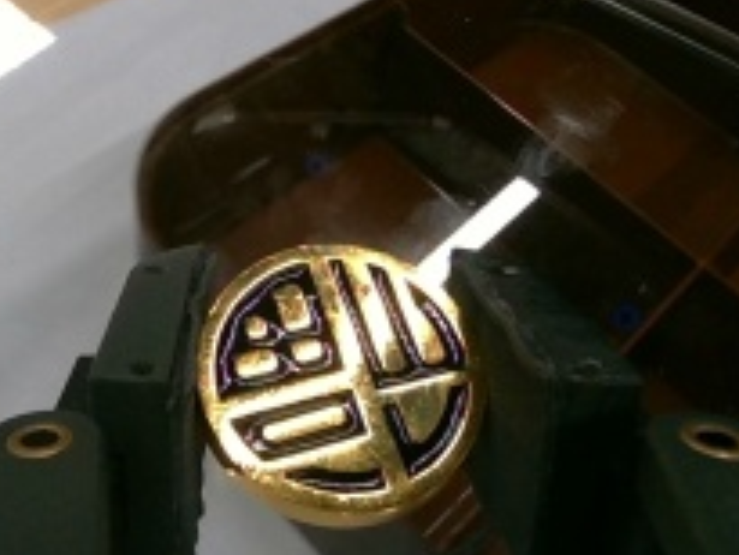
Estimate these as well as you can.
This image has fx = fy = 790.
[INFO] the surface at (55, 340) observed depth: 23.4 centimeters
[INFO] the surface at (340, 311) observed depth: 9.8 centimeters
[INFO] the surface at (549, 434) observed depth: 8.0 centimeters
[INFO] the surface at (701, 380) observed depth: 26.7 centimeters
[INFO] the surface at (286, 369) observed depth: 9.3 centimeters
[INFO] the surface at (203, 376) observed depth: 9.0 centimeters
